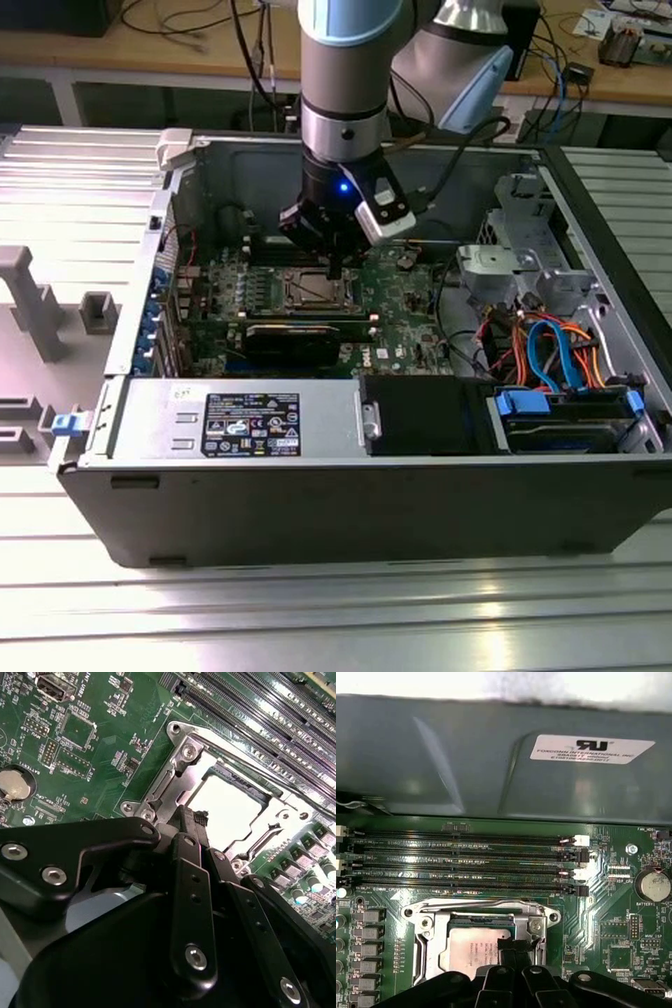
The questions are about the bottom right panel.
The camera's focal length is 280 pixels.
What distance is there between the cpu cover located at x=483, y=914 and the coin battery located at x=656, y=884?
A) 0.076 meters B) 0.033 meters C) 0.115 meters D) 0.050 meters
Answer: C) 0.115 meters
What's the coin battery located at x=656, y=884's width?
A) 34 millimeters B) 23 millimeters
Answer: B) 23 millimeters
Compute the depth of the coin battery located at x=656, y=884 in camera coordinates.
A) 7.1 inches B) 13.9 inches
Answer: A) 7.1 inches
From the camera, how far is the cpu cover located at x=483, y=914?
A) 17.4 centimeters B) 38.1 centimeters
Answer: A) 17.4 centimeters
